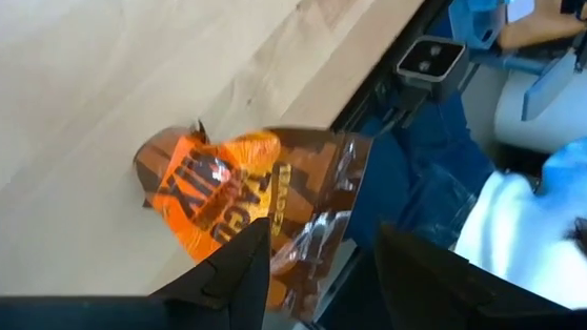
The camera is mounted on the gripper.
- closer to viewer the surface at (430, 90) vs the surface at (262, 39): the surface at (262, 39)
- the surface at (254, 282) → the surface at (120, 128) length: 130 mm
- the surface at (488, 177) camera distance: 701 mm
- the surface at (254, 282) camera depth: 75 mm
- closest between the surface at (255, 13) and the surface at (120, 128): the surface at (120, 128)
